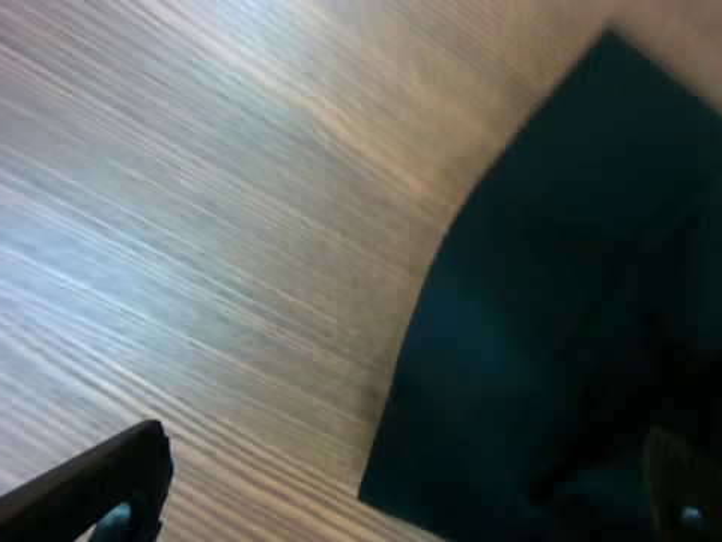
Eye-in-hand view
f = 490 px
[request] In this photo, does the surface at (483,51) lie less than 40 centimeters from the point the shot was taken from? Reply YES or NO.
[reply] YES
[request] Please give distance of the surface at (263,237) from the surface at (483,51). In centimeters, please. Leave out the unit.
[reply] 10
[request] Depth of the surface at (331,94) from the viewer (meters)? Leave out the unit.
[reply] 0.17
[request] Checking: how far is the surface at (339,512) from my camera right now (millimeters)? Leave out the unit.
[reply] 219
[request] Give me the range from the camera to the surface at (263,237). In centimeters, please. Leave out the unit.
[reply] 19
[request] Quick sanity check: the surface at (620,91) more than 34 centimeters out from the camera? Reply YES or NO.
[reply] NO
